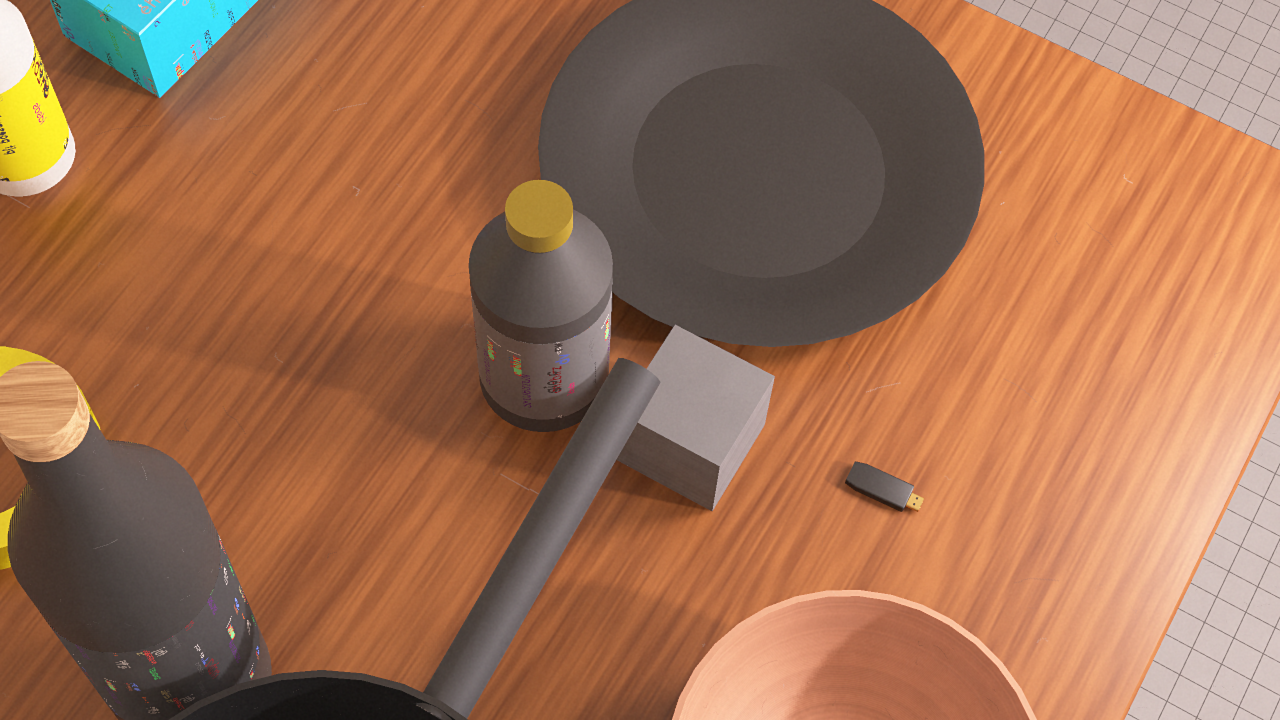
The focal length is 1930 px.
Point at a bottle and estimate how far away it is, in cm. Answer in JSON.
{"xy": [121, 556], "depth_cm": 71.5}
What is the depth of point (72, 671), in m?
0.914
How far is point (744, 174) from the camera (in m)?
1.049
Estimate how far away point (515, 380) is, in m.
0.932
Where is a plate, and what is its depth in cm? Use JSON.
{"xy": [766, 163], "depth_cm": 105.2}
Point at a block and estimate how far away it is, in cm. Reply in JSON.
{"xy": [698, 418], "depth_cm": 92.4}
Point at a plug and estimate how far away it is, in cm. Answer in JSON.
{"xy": [883, 487], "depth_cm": 96.5}
